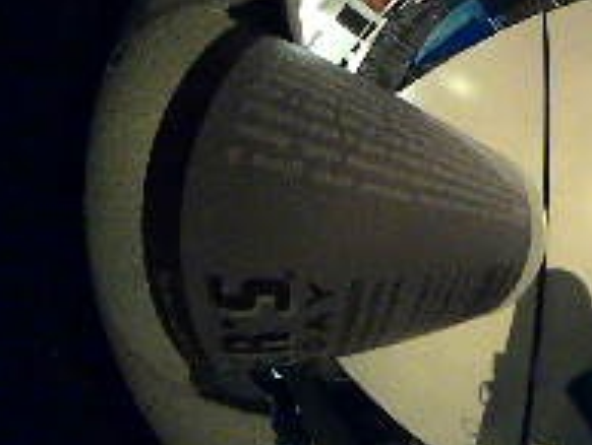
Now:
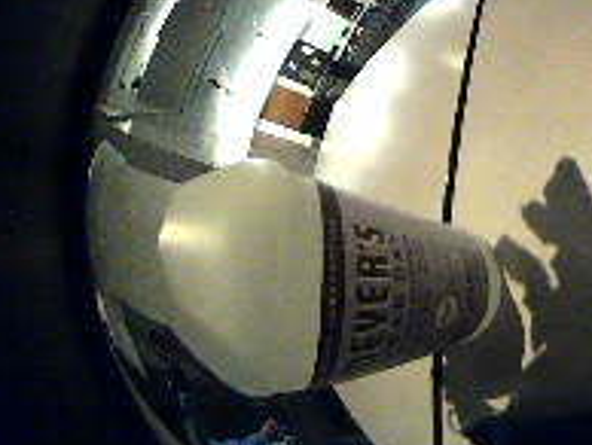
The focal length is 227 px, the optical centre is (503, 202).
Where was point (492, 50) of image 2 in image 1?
[566, 107]
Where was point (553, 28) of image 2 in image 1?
out of view
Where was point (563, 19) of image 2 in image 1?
out of view
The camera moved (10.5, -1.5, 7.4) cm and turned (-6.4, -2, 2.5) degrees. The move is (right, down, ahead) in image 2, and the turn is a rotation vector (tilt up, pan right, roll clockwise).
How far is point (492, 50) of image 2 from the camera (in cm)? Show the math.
Match in image 1: (566, 107)
Lens distortion: too large to triangulate
Estimated depth ≈ 21.1 cm
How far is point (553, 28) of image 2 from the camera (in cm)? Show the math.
Match in image 1: out of view, so can't triangulate
Estimated depth ≈ 16.9 cm
